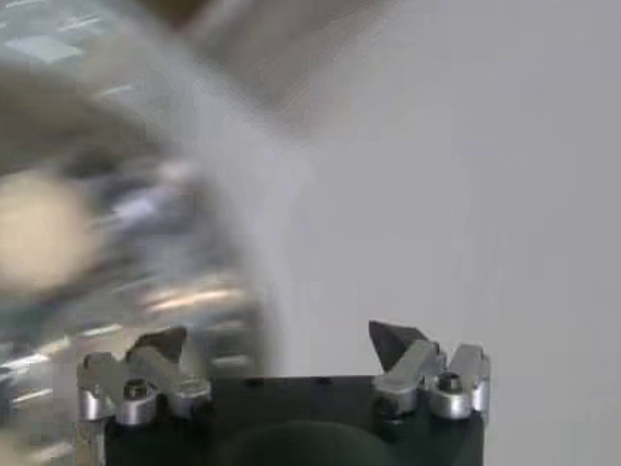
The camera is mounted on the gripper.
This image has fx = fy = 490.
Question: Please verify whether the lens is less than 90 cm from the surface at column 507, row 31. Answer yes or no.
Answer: yes

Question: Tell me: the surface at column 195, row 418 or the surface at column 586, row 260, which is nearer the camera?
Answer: the surface at column 195, row 418

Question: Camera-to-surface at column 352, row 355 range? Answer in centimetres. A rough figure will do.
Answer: about 45 cm

